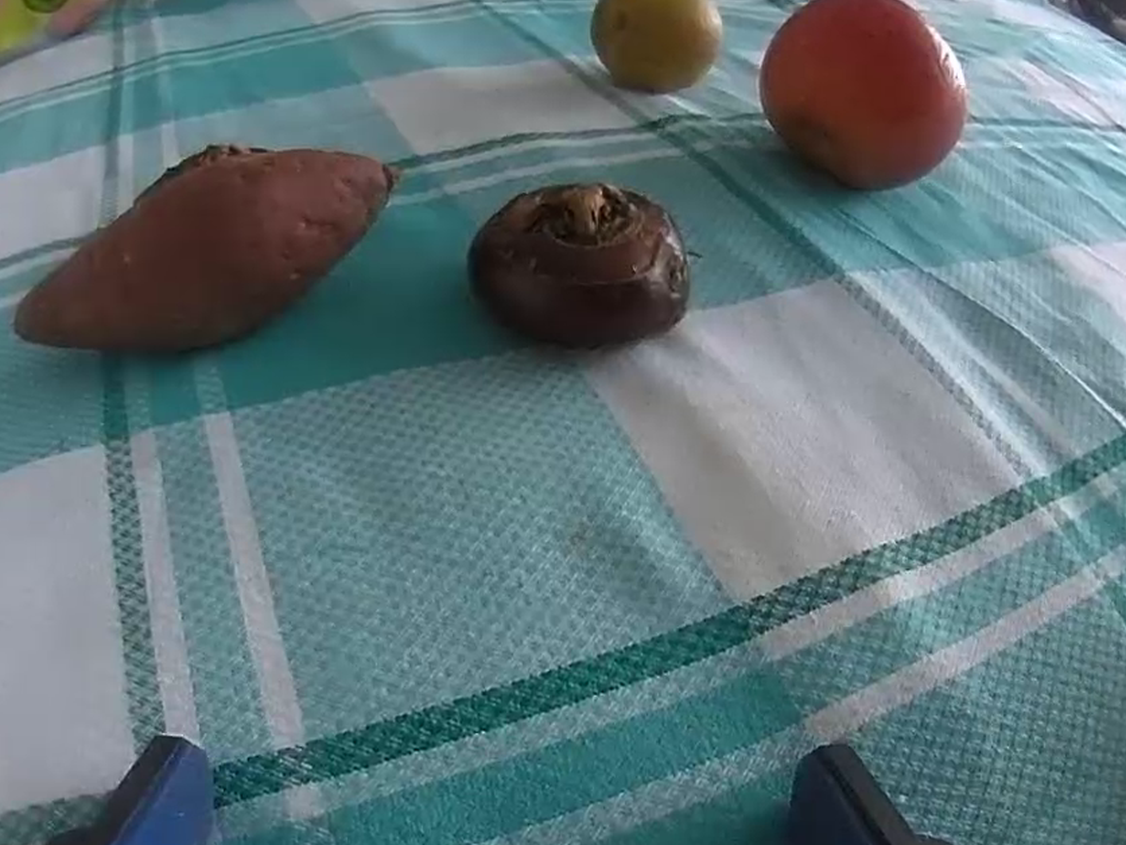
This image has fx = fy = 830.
<question>From the camera's view, which of the two is not the rightmost: the dark brown fruit located at 577,266 or the sweet potato?</question>
<answer>the sweet potato</answer>
<question>If you stood behind the lens, would the red fruit located at 861,89 be on your right compared to the sweet potato?</question>
<answer>yes</answer>
<question>Imagine showing someone this image flipped left-to-right; which object would they see farther left, the dark brown fruit located at 577,266 or the red fruit located at 861,89?</question>
<answer>the red fruit</answer>
<question>Suppose the gripper picks items starting from the bottom of the frame and working up. Which of the red fruit located at 861,89 or the dark brown fruit located at 577,266 does it pick second?</question>
<answer>the red fruit</answer>
